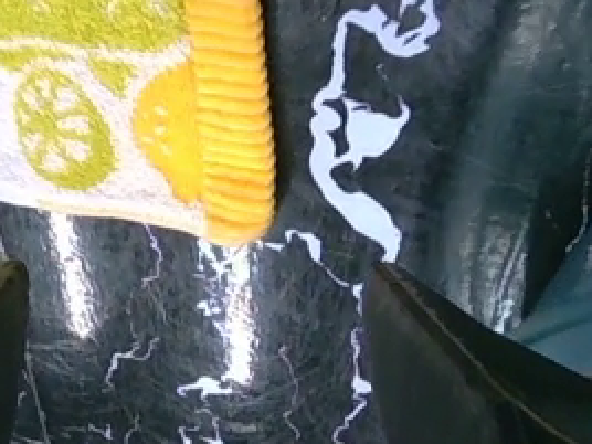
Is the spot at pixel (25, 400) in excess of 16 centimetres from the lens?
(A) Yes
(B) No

(A) Yes

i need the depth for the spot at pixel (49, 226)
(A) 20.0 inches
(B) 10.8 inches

(B) 10.8 inches

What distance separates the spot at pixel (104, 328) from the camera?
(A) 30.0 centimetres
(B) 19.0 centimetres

(A) 30.0 centimetres

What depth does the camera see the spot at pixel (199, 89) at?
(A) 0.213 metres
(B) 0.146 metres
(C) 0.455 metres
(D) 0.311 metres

(A) 0.213 metres

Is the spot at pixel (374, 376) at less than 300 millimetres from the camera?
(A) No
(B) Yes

(B) Yes

